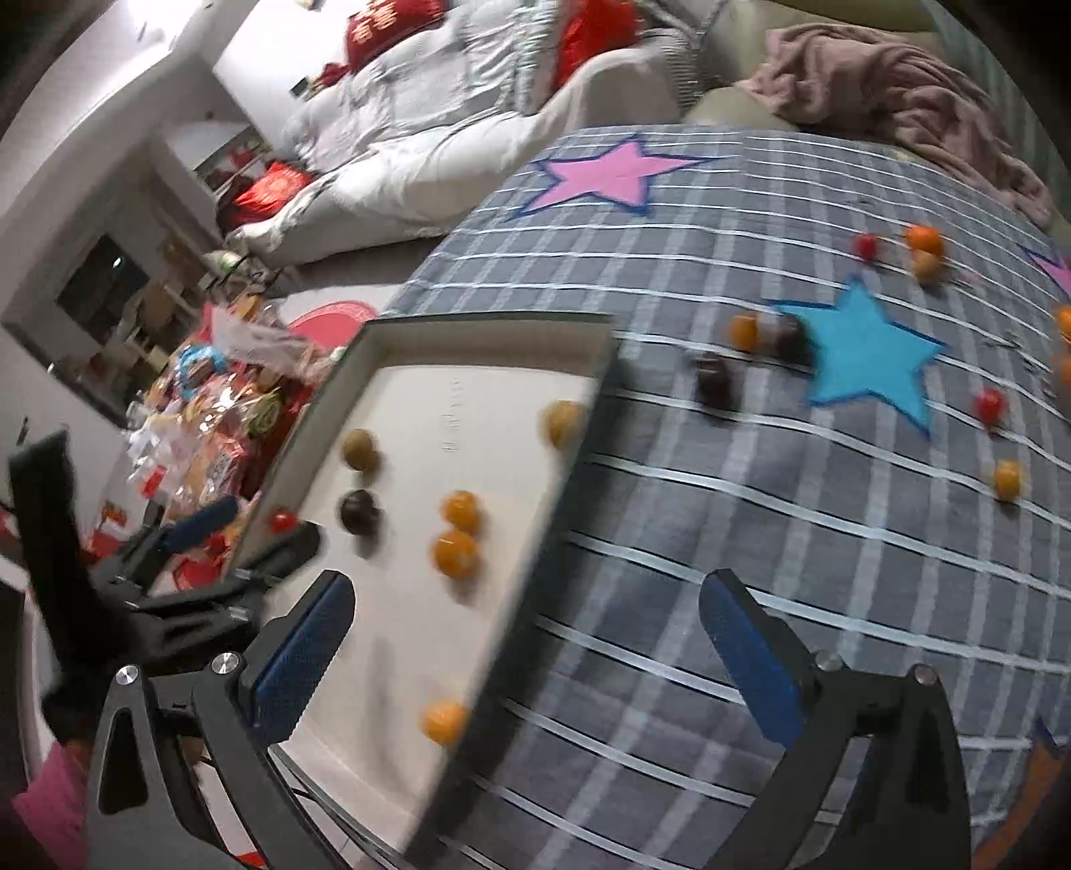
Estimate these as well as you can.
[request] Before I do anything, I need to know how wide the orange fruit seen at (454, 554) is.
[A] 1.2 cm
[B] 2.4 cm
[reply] [B]
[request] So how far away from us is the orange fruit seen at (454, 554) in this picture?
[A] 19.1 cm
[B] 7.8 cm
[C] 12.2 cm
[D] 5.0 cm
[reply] [A]
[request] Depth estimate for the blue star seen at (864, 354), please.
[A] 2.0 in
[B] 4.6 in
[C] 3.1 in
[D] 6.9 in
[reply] [D]
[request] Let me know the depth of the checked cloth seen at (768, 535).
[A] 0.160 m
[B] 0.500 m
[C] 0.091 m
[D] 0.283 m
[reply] [A]
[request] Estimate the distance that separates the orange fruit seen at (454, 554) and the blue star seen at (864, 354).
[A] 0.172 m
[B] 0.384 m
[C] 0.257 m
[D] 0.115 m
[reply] [C]
